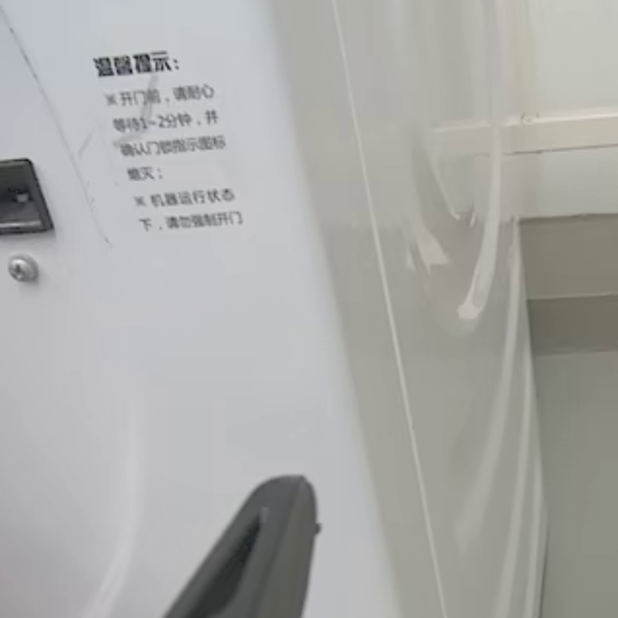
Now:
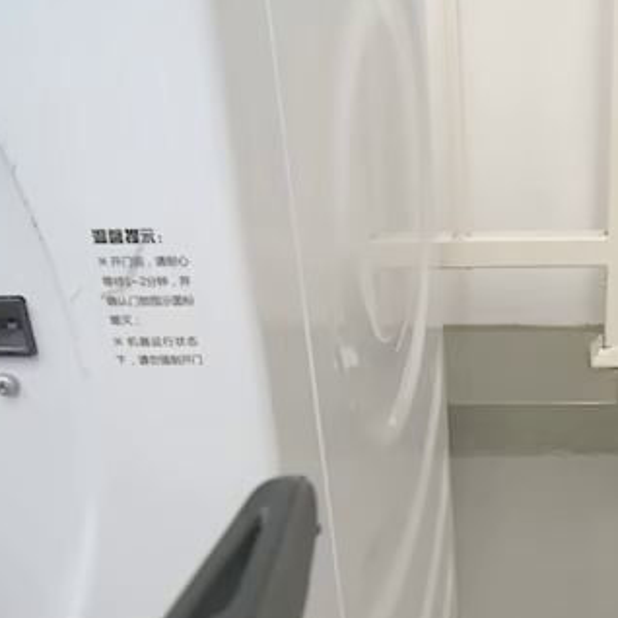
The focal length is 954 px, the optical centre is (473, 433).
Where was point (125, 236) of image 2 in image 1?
[134, 63]
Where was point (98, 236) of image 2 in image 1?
[102, 66]
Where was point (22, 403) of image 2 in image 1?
[43, 290]
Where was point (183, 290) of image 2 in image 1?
[210, 129]
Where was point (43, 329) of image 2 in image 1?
[56, 196]
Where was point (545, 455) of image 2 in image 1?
out of view
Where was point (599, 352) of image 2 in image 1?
out of view
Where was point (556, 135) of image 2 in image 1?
out of view
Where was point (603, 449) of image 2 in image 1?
out of view
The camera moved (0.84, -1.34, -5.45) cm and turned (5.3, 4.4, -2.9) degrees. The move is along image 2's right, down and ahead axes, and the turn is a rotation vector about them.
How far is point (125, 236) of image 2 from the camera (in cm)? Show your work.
Same point in image 1: (134, 63)
Lens distortion: small
With the camera's turn undone = (134, 63) rotated by (-5.3, -4.4, 2.9) degrees = (79, 134)
Disparity in y = 134 - 236 = -102 px
Pixels from centre = 134 - 433 = -299 px
Depth = (focal length · move down - pixels from centre · move ahead) / disparity = (954 · (-1.34) - (-299) · (-5.45)) / (-102) = (-1278.36 - 1629.55) / (-102) = -2907.91 / (-102) = 28.5 cm
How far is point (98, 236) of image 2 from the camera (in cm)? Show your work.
Same point in image 1: (102, 66)
Lens distortion: small
With the camera's turn undone = (102, 66) rotated by (-5.3, -4.4, 2.9) degrees = (46, 134)
Disparity in y = 134 - 236 = -102 px
Pixels from centre = 134 - 433 = -299 px
Depth = (focal length · move down - pixels from centre · move ahead) / disparity = (954 · (-1.34) - (-299) · (-5.45)) / (-102) = (-1278.36 - 1629.55) / (-102) = -2907.91 / (-102) = 28.5 cm
